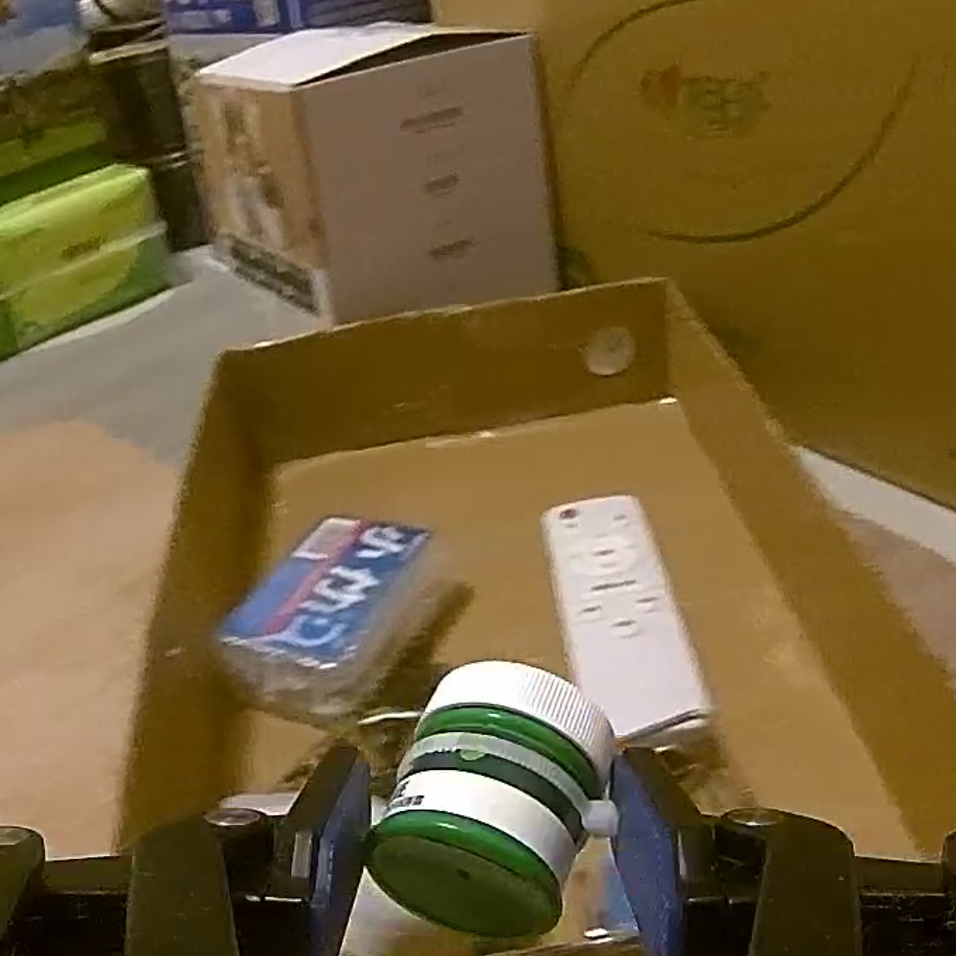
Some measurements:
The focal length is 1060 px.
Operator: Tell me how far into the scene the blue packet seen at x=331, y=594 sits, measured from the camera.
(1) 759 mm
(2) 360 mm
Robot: (2)
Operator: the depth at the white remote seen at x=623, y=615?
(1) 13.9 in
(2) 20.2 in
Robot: (1)
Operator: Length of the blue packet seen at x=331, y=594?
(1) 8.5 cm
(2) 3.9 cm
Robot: (1)
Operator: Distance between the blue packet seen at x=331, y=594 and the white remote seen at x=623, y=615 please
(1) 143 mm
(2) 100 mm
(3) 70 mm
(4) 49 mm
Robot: (2)
